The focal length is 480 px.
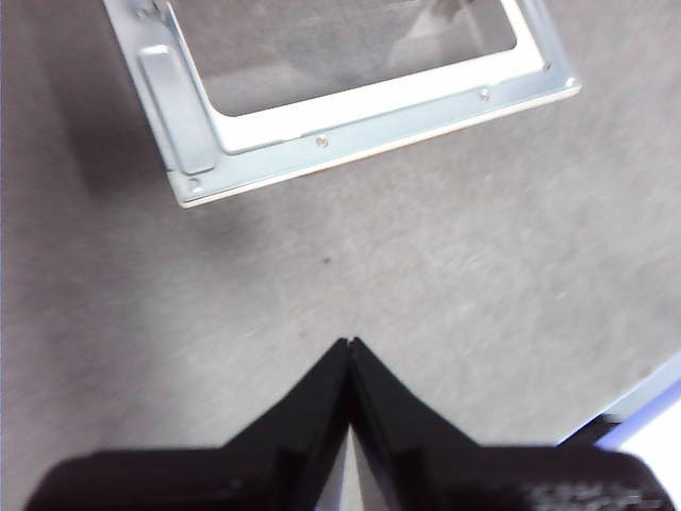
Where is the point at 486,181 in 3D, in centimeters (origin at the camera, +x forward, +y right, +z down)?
(36.5, 10.4, -5.6)

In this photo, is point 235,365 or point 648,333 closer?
point 235,365

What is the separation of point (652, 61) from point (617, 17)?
5.2 centimetres

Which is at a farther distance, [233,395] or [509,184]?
[509,184]

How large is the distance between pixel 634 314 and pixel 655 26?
28.2 cm

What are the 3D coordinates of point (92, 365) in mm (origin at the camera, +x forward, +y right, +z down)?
(258, -136, 58)

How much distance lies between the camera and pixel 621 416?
0.37 metres

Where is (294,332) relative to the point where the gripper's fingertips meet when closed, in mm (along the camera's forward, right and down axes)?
(173, -34, 17)

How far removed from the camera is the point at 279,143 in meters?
0.27

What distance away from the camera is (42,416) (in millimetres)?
247

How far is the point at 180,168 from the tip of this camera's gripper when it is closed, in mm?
167

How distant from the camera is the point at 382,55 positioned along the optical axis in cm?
35.2

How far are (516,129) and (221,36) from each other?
229 mm

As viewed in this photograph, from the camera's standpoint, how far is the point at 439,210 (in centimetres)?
34.6

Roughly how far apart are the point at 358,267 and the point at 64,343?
17.2cm

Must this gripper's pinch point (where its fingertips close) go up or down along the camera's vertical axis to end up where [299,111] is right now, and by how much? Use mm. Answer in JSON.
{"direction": "up", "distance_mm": 112}

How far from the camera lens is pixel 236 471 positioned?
0.05 m

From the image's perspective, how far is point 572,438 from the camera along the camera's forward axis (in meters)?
0.35

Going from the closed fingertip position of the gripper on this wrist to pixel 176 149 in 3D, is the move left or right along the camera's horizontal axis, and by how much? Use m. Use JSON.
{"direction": "left", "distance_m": 0.089}

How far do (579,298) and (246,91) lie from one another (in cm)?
28.7

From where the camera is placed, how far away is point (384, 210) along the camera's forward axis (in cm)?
33.2

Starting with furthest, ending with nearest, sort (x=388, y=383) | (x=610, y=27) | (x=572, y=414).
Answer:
(x=610, y=27)
(x=572, y=414)
(x=388, y=383)

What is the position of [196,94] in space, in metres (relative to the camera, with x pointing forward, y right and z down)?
(0.256, -0.080, -0.085)

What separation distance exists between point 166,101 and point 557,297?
299mm

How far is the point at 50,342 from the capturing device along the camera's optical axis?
25.4 centimetres

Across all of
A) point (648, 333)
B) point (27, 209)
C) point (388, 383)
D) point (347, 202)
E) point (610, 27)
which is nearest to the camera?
point (388, 383)
